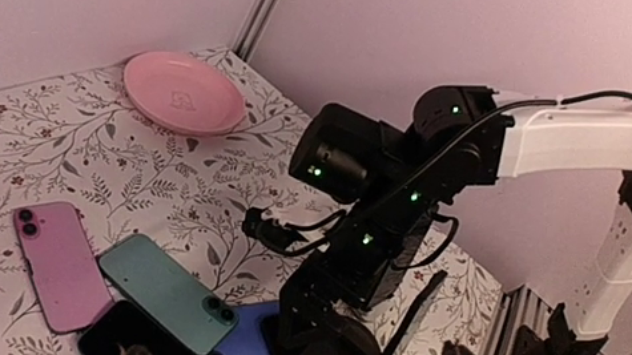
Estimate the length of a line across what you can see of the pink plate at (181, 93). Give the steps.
Actual size ≈ 19.3 cm
Edges: (127, 66), (238, 121)
Apparent size = √((238 - 127)² + (121 - 66)²) = 124 px
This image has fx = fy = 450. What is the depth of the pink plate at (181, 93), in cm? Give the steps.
Distance = focal length · actual size / apparent size = 450 · 19.3 / 124 = 70.0 cm
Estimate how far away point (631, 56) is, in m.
0.55
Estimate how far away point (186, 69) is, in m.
0.74
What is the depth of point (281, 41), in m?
0.89
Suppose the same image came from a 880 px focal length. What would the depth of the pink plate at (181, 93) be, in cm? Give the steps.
Distance = focal length · actual size / apparent size = 880 · 19.3 / 124 = 137.0 cm
